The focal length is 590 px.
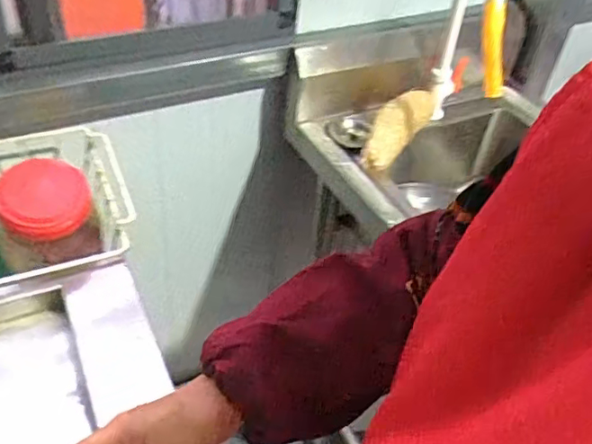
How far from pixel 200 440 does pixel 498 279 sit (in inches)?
8.83

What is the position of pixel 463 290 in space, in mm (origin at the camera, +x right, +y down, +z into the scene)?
(81, 33, 285)

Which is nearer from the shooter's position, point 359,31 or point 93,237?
point 93,237

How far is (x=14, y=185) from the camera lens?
2.319 ft

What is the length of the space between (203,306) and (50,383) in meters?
0.797

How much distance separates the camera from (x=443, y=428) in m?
0.290

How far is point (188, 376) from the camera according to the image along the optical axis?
1482mm

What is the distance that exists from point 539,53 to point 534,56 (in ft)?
0.051

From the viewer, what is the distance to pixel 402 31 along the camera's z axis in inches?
41.10

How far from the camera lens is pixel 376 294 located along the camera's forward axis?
41.8 cm

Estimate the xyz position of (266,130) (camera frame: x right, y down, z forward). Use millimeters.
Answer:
(-55, -172, 1109)

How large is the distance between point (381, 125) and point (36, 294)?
557 mm

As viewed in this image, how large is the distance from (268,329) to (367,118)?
2.296 ft

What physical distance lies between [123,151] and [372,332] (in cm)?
78.6

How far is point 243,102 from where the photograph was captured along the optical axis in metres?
1.032

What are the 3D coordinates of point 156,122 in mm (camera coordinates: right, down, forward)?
(-240, -171, 1015)

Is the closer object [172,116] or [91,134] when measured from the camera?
[91,134]

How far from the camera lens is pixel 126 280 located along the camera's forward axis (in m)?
0.754

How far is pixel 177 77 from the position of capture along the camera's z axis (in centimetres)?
88.8

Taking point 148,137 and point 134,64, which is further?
point 148,137

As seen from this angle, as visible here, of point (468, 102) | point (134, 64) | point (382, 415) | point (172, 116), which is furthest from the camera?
point (468, 102)

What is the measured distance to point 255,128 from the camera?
1139 mm

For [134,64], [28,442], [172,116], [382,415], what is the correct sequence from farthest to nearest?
[172,116], [134,64], [28,442], [382,415]
